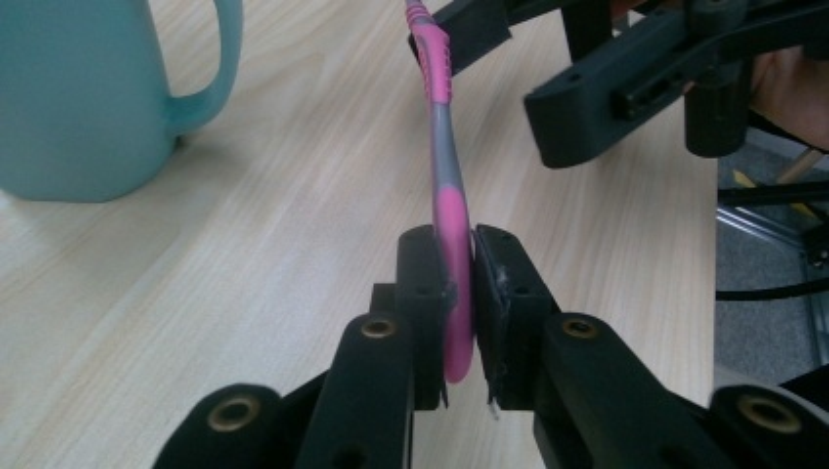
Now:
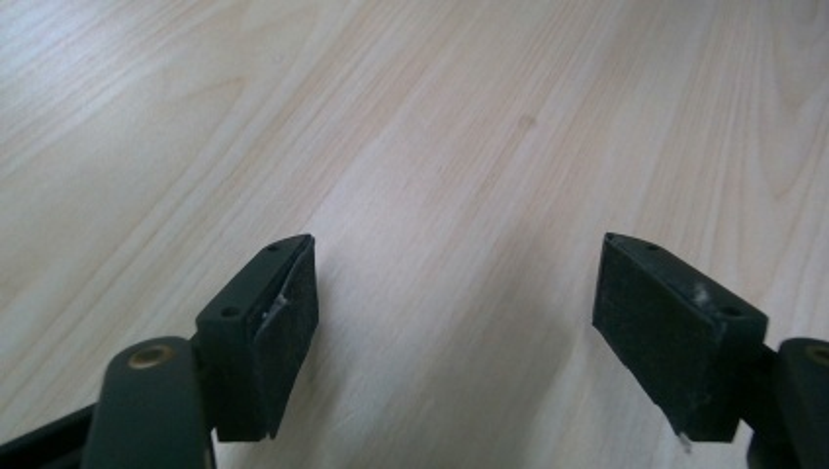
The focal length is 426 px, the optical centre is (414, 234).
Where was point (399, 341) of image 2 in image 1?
out of view
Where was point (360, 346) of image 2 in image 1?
out of view
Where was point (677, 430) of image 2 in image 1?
on the gripper
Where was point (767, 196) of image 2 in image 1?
out of view
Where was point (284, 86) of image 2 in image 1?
out of view
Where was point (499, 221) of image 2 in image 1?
out of view
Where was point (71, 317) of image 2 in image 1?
out of view
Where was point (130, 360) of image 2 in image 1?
on the gripper
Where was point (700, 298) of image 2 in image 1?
on the gripper
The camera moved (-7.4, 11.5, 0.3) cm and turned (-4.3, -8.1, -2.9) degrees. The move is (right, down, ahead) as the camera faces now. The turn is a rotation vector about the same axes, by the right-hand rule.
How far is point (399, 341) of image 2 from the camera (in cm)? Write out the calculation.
Same point in image 1: out of view, so can't triangulate
Estimated depth ≈ 11.0 cm
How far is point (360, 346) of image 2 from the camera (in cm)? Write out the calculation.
Same point in image 1: out of view, so can't triangulate
Estimated depth ≈ 10.8 cm
